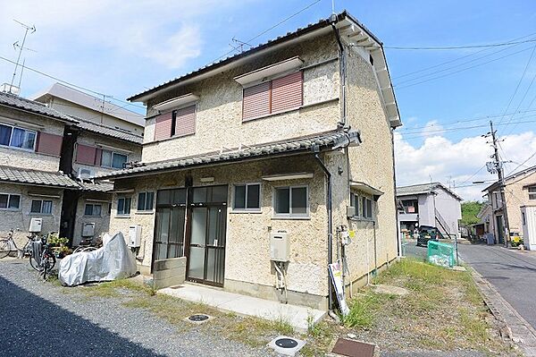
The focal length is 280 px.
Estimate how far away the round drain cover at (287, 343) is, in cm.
445.7
